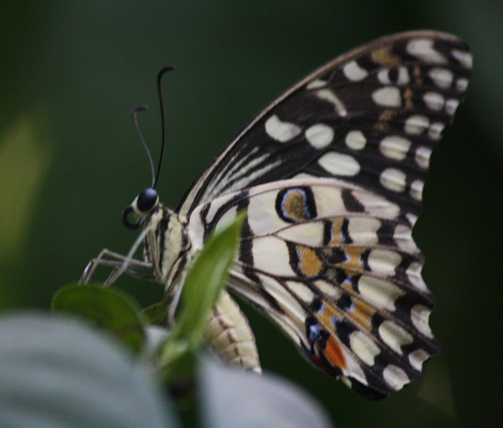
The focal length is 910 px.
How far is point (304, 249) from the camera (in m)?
0.127
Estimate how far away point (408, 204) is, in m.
0.133
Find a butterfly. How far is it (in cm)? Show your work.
Location: (324, 214)
Endpoints: (242, 365), (423, 30)
Size in the image = √((423 − 242)² + (365 − 30)²) = 381 px
True size ≈ 5.4 cm
Depth = focal length × true size ÷ size in the image = 910 × 5.4 ÷ 381 = 12.9 cm
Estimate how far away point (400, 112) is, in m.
0.132
